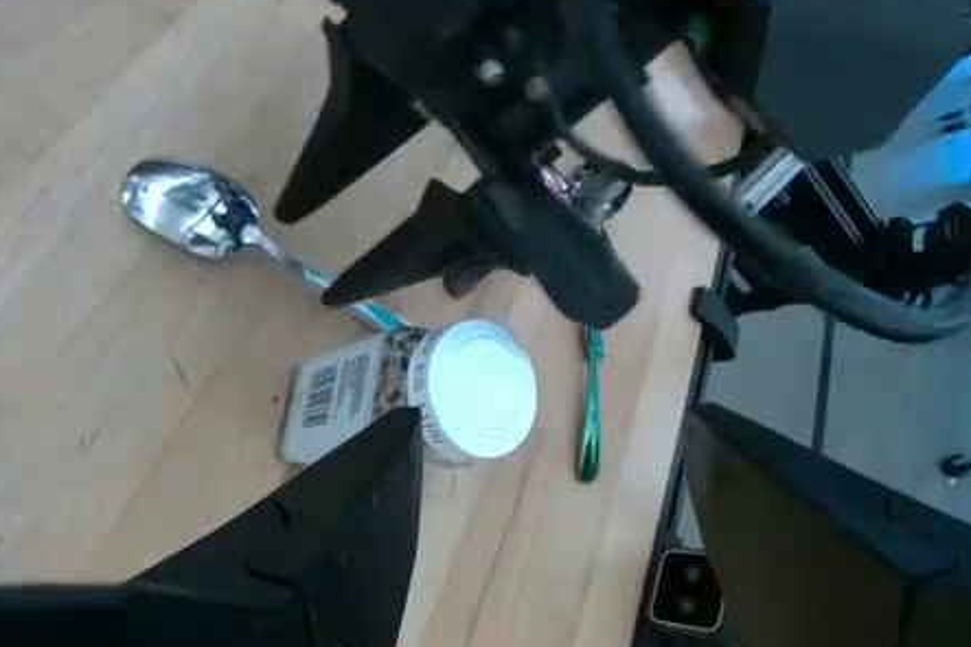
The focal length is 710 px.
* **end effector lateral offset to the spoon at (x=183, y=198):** left: 129 mm
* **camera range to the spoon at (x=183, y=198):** 277 mm
